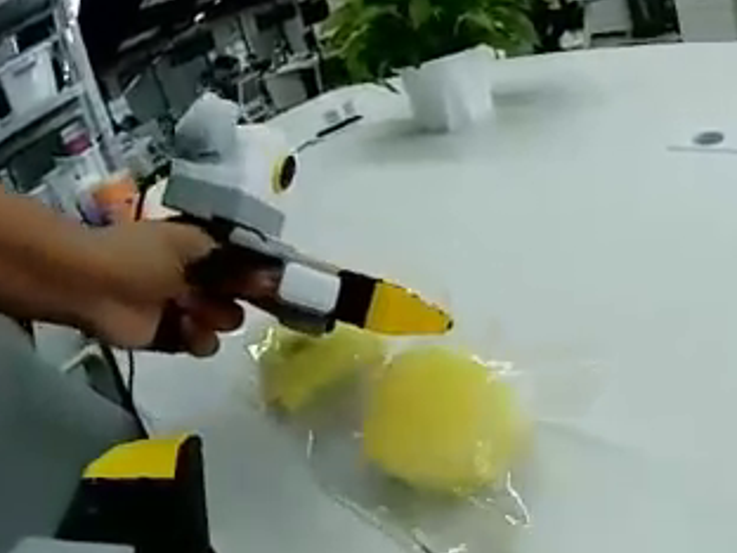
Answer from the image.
At what distance from the camera does the spot at (204, 381) appear in centimetres? Use a full sentence.

The distance between the camera and the spot at (204, 381) comes out to 43.6 cm.

Which one is more distant from the lens: the spot at (431, 12) or the spot at (638, 24)? Use a full sentence.

From the camera's viewpoint, the farther of the spot at (431, 12) and the spot at (638, 24) is the spot at (638, 24).

What is the direct line distance between the spot at (289, 159) and the spot at (707, 270) in centimetres? Use a full sentence.

The distance separating the spot at (289, 159) and the spot at (707, 270) is roughly 29.2 cm.

Determine the distance from the spot at (338, 402) to the spot at (638, 24). Report lengths in centimetres. Use a full sentence.

The spot at (338, 402) and the spot at (638, 24) sit about 391.9 cm from each other.

Distance from camera: which is greater, the spot at (289, 159) or the spot at (461, 544)? Use a full sentence.

Measured from the camera, the farther of the spot at (289, 159) and the spot at (461, 544) is the spot at (289, 159).

